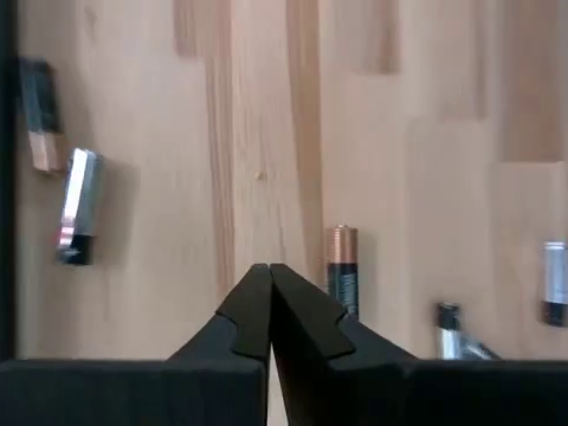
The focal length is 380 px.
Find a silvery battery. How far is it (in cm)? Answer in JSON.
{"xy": [84, 176], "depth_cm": 16.4}
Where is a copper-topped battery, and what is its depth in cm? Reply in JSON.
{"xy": [342, 234], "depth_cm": 18.7}
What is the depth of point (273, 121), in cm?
18.6
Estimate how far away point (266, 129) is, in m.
0.186
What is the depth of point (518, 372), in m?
0.035
